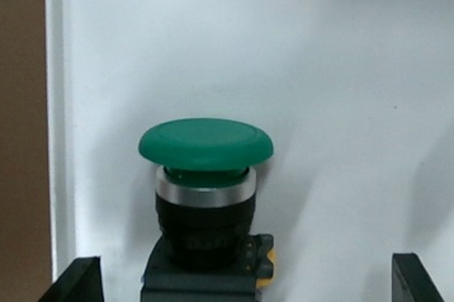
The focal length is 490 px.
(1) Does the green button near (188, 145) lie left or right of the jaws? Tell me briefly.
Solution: The green button near (188, 145)? left.
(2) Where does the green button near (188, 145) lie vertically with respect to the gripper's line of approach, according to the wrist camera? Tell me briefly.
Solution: That's 1.8 inches up, gripper frame.
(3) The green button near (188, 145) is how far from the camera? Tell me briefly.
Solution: It's 5.4 inches away.
